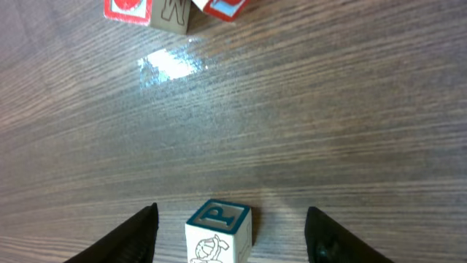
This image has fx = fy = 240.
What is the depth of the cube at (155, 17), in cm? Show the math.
Real size ≈ 4.1 cm
Opposite edges: (106, 17), (188, 17)
Size in the image = 188 − 106 = 82 px
Depth = focal length × real size ÷ size in the image = 240 × 4.1 ÷ 82 = 12.0 cm
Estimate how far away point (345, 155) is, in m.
0.114
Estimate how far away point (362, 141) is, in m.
0.110
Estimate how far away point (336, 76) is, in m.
0.109
